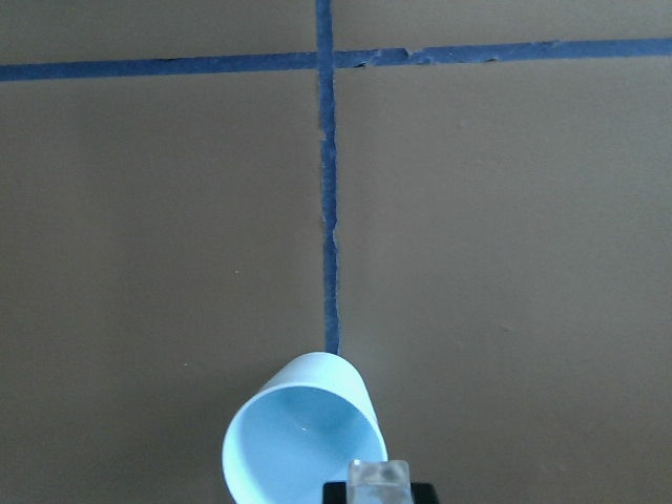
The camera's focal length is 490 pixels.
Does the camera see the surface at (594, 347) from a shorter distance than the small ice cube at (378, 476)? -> no
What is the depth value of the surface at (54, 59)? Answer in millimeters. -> 298 millimetres
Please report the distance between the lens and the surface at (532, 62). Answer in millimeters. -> 283 millimetres
